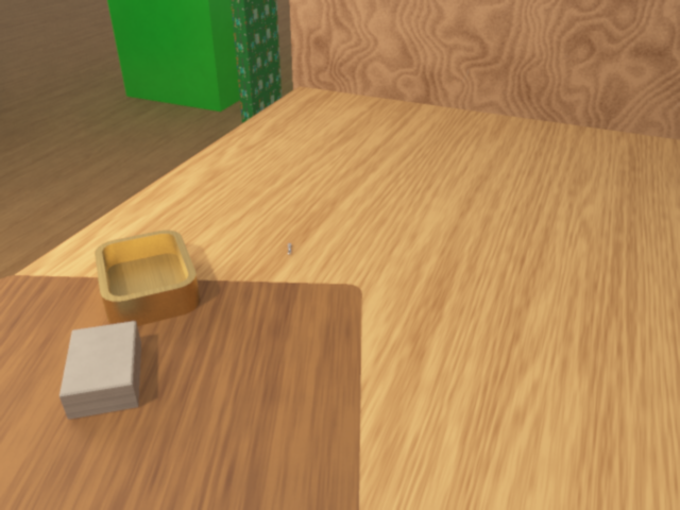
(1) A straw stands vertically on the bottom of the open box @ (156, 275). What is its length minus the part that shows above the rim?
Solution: 24 mm
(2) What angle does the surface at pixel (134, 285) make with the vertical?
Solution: 90°
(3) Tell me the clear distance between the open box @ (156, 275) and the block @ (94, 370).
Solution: 23 mm
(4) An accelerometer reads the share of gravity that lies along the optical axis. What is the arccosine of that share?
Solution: 56°
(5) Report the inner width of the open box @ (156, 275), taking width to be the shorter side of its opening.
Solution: 68 mm
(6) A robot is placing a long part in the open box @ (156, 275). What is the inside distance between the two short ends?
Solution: 90 mm
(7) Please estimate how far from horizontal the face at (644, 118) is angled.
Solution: 90°
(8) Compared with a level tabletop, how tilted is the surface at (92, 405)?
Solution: 90°
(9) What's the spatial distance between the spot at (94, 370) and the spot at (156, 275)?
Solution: 147 mm
